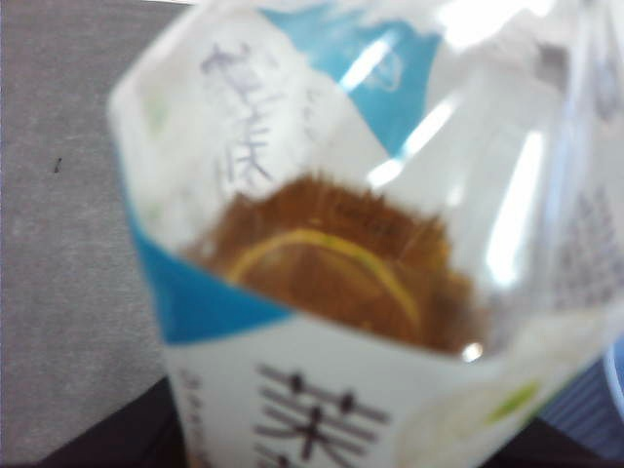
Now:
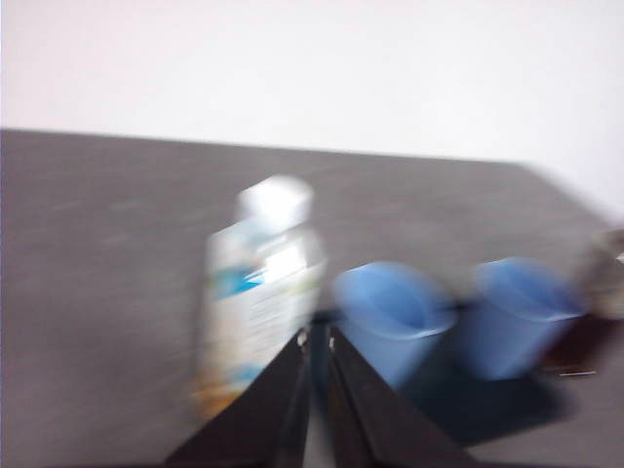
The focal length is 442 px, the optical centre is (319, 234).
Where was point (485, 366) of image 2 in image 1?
out of view
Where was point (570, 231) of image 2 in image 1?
out of view
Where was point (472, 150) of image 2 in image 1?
out of view
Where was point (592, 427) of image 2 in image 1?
out of view
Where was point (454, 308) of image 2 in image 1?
out of view
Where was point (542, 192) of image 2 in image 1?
out of view
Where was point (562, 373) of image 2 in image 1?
out of view
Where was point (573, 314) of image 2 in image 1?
out of view
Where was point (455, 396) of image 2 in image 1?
out of view
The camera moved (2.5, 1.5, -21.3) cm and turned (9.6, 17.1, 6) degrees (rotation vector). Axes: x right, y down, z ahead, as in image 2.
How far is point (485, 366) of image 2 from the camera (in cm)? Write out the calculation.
Same point in image 1: out of view, so can't triangulate
Depth by eye ≈ 46.6 cm
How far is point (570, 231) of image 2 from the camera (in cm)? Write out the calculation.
Same point in image 1: out of view, so can't triangulate
Depth by eye ≈ 81.7 cm
